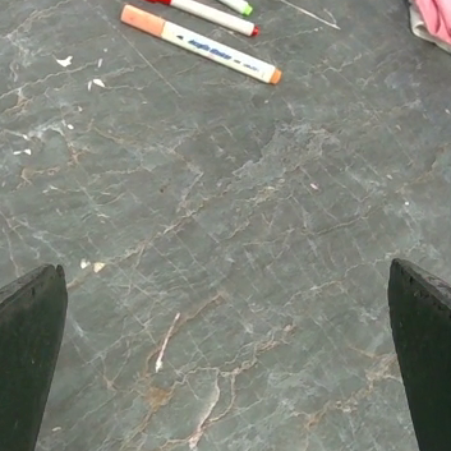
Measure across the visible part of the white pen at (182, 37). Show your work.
Actual span ≈ 12.3 cm
Edge pixels: (122, 11), (279, 79)
Apparent span = sqrt((279 - 122)^2 + (79 - 11)^2) = 171 px
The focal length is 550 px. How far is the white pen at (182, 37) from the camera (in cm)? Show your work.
Depth = focal length * actual span / apparent span = 550 * 12.3 / 171 = 39.6 cm
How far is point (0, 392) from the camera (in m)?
0.105
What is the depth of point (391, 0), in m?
0.555
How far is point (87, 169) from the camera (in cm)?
31.9
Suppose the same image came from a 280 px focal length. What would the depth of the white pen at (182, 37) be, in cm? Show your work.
Depth = focal length * actual span / apparent span = 280 * 12.3 / 171 = 20.1 cm
